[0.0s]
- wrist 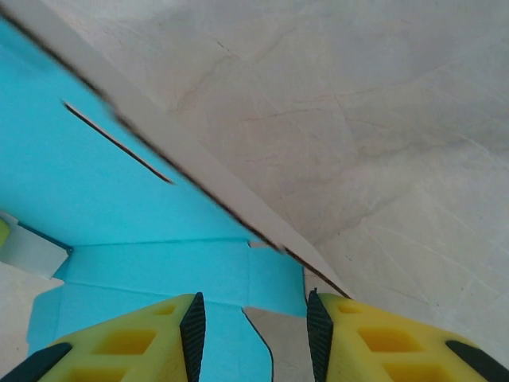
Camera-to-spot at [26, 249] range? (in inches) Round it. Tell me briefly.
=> 9 inches or so.
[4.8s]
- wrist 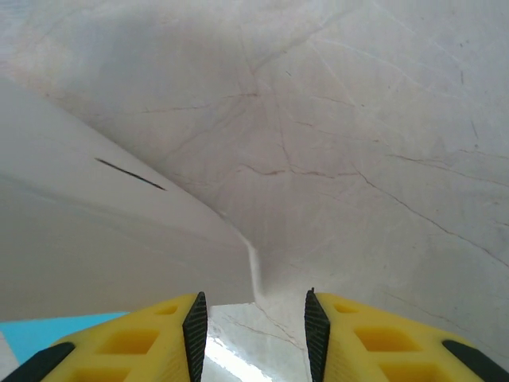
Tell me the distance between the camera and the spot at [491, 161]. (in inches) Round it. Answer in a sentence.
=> It's roughly 5 inches from the lens.
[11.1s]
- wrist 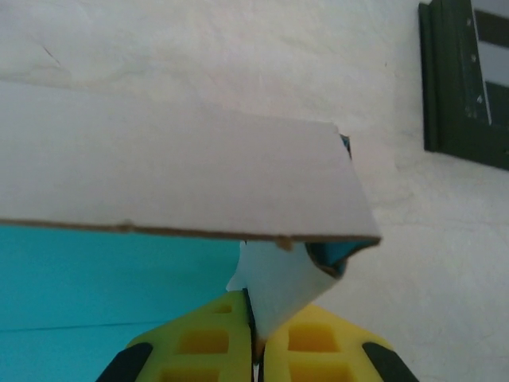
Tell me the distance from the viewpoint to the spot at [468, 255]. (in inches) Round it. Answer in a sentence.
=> I'd say 8 inches.
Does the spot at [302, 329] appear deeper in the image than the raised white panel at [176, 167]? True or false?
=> true
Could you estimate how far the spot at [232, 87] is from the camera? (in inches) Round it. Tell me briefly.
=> About 9 inches from the camera.
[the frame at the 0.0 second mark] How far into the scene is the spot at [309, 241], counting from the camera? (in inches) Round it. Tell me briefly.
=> Approximately 8 inches.
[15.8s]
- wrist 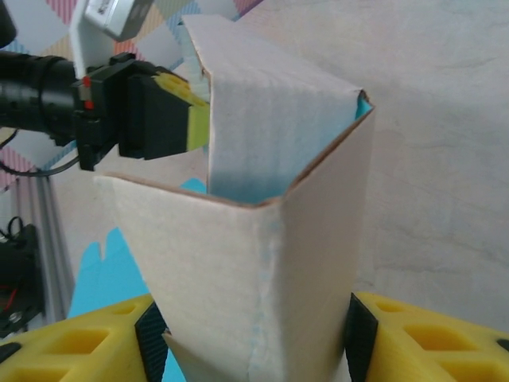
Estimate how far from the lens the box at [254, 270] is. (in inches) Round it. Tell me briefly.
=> Estimated at 2 inches.
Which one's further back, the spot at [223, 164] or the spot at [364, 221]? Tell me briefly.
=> the spot at [364, 221]
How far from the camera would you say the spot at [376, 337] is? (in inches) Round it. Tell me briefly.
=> Somewhere near 3 inches.
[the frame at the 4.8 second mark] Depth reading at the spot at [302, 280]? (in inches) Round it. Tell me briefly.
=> Estimated at 6 inches.
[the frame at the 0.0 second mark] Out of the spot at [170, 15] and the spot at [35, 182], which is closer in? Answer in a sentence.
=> That would be the spot at [35, 182].
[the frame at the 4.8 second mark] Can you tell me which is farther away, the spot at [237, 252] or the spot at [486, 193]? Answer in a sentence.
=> That's the spot at [237, 252].
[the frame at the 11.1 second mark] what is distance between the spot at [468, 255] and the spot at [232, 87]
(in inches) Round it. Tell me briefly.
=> Looks like 8 inches.
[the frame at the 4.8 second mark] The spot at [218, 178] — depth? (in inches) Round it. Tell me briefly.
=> Approximately 8 inches.
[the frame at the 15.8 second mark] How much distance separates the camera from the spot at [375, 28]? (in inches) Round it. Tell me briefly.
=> 20 inches, roughly.
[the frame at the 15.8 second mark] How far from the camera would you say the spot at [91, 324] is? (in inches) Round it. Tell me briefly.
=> 3 inches or so.
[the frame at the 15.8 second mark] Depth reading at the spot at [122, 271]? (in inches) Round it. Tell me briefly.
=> 16 inches or so.
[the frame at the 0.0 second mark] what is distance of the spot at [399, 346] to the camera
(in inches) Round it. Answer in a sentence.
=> The camera is 3 inches from the spot at [399, 346].
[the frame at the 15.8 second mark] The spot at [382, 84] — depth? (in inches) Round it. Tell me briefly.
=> About 16 inches.
